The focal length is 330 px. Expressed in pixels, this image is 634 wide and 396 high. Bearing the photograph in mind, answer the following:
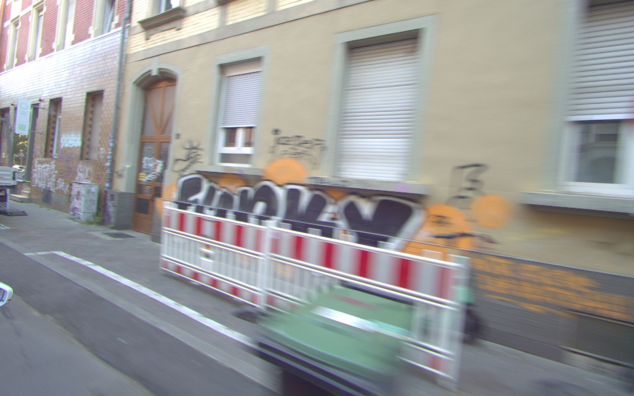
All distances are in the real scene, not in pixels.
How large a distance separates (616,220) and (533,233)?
0.71 meters

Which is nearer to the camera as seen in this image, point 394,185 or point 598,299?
point 598,299

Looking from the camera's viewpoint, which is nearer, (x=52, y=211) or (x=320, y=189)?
(x=320, y=189)

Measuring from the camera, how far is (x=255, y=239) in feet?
12.2

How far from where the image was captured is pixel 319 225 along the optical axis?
496 cm

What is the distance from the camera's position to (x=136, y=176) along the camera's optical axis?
8.65 meters

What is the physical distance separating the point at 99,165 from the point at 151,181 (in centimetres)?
224

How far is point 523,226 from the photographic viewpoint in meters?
3.71

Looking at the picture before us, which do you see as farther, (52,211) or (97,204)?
(52,211)

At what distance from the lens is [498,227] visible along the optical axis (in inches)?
151

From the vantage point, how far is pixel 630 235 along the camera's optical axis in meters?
3.21

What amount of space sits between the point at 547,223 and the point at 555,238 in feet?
0.54

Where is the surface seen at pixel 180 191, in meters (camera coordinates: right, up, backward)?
(-3.07, 0.34, -7.23)

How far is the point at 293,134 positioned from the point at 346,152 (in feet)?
3.32

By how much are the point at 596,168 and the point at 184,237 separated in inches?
208

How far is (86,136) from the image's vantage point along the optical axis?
10.1 m

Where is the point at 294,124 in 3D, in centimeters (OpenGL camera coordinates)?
(-40, 134, -553)

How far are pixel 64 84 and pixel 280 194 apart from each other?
10148mm

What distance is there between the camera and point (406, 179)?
14.9 ft

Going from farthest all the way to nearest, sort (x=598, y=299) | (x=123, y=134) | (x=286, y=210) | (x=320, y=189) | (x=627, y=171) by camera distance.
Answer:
(x=123, y=134)
(x=286, y=210)
(x=320, y=189)
(x=627, y=171)
(x=598, y=299)

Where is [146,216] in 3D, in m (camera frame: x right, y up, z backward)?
(-4.42, -0.25, -8.38)

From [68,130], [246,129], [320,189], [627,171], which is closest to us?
[627,171]

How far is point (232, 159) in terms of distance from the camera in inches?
263
